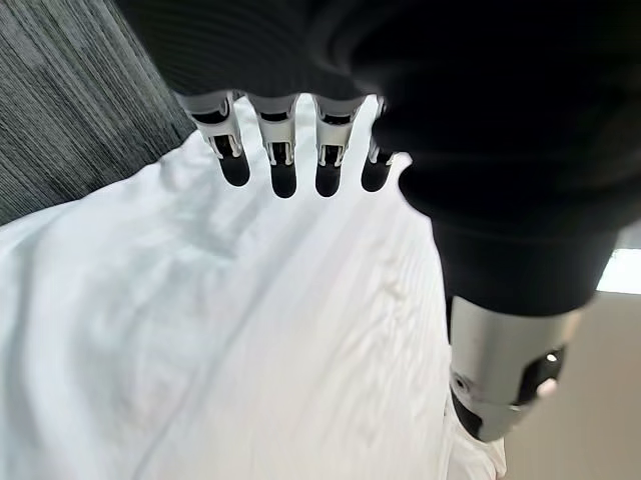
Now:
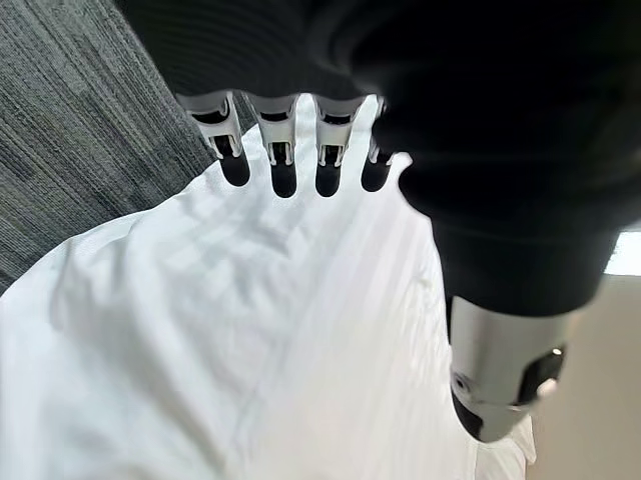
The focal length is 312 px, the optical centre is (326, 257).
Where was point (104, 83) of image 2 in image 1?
[63, 57]
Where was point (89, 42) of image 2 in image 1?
[47, 10]
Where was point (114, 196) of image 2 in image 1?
[71, 183]
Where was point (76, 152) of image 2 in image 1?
[27, 132]
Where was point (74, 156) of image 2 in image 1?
[25, 136]
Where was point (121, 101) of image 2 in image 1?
[83, 79]
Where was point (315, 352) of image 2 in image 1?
[258, 376]
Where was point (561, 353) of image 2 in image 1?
on the gripper
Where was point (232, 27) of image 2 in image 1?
on the gripper
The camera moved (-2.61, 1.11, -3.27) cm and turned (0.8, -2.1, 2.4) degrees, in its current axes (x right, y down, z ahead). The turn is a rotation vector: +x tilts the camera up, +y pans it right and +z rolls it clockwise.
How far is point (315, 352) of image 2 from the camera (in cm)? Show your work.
Same point in image 1: (258, 376)
Lens distortion: small
Without the rotation = (258, 376) rotated by (-0.8, 2.1, -2.4) degrees = (275, 383)
Parallax in x = 275 − 315 = -40 px
Pixels from centre = 275 − 326 = -51 px
Depth = (focal length × move right − pixels from centre × move ahead) / parallax = (312 × (-2.61) − (-51) × (-3.27)) / (-40) = (-814.32 − 166.77) / (-40) = -981.09 / (-40) = 24.5 cm
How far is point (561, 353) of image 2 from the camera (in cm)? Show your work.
Same point in image 1: it moves with the camera, so can't triangulate
Estimated depth ≈ 7.5 cm
